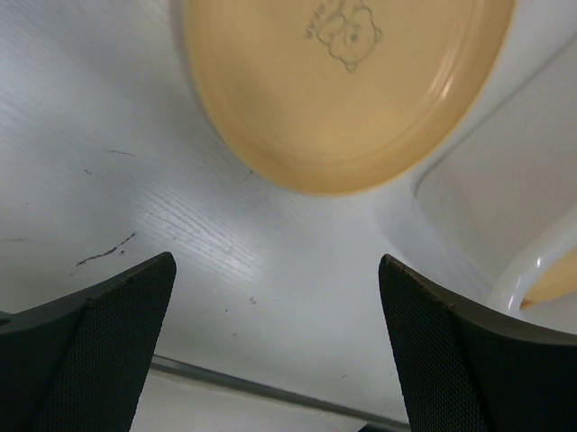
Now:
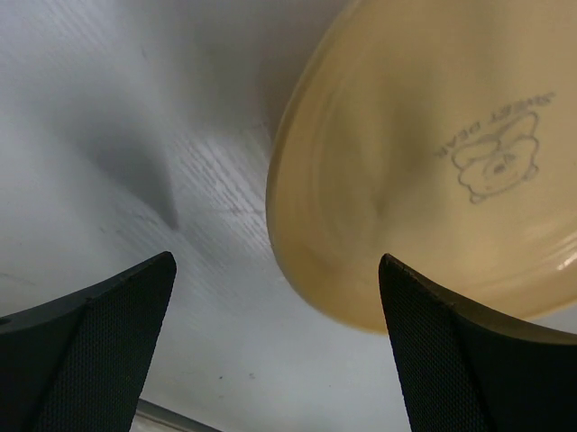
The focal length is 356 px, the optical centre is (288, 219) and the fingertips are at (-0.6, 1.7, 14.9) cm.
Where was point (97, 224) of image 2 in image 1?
[82, 168]
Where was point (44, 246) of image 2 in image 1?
[47, 201]
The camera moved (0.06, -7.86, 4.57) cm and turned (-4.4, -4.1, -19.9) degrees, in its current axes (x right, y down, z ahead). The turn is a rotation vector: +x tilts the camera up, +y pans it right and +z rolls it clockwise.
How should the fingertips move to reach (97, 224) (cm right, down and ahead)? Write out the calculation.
Match in image 1: (82, 168)
Lens distortion: small
Corrected for the turn = (82, 168) rotated by (4.4, 4.1, 19.9) degrees = (144, 80)
Shift in y = 80 - 224 = -144 px
Pixels from centre = 80 - 219 = -139 px
Depth = (focal length · move down - pixels from centre · move ahead) / shift = (356 · (-7.86) - (-139) · 4.57) / (-144) = (-2798.16 - (-635.23)) / (-144) = -2162.93 / (-144) = 15.0 cm
Right of the camera = (x - centre x) · depth / focal length = (97 - 288) · 15.0 / 356 = -8.0 cm
Down from the camera = (y - centre y) · depth / focal length = (224 - 219) · 15.0 / 356 = 0.2 cm
From the fingertips = (right, down, depth) - fingertips = (-8.0, 0.2, 15.0) - (-0.6, 1.7, 14.9) = (-7.4, -1.5, 0.1) cm
Between the fingers? no
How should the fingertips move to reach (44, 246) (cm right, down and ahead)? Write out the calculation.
Match in image 1: (47, 201)
Lens distortion: small
Corrected for the turn = (47, 201) rotated by (4.4, 4.1, 19.9) degrees = (103, 101)
Shift in y = 101 - 246 = -145 px
Pixels from centre = 101 - 219 = -118 px
Depth = (focal length · move down - pixels from centre · move ahead) / shift = (356 · (-7.86) - (-118) · 4.57) / (-145) = (-2798.16 - (-539.26)) / (-145) = -2258.9 / (-145) = 15.6 cm
Right of the camera ≈ -10.9 cm
Down from the camera ≈ 1.2 cm
From the fingertips = (right, down, depth) - fingertips = (-10.9, 1.2, 15.6) - (-0.6, 1.7, 14.9) = (-10.3, -0.5, 0.7) cm
Between the fingers? no
